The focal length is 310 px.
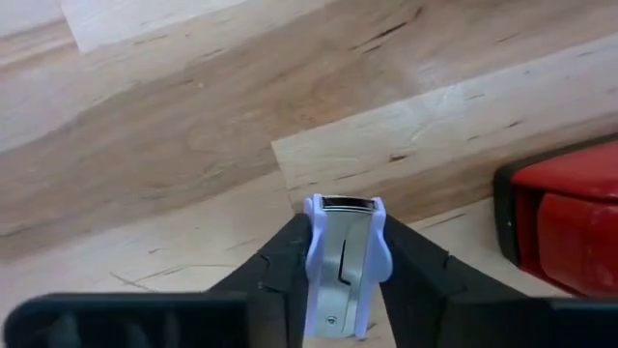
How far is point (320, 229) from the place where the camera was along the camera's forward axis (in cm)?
9.3

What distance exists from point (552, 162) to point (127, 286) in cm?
15.1

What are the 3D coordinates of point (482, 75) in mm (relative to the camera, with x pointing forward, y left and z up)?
(105, -58, 34)

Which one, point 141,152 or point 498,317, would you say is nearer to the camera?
point 498,317

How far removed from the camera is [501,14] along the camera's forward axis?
0.102 m

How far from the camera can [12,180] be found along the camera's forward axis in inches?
3.92

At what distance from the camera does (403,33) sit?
10.1cm

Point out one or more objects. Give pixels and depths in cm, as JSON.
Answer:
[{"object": "pale lavender staple remover", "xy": [344, 261], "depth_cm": 9.7}]

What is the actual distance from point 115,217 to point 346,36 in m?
0.097

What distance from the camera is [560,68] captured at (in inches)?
4.21

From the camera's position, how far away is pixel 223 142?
10.3cm

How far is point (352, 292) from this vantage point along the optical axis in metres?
0.100

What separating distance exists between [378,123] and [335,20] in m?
0.035

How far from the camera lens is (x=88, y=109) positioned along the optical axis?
9.7cm

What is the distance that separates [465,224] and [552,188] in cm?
3.2

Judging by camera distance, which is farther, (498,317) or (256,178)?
(256,178)

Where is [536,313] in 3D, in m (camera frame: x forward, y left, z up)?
(0.036, -0.026, -0.016)
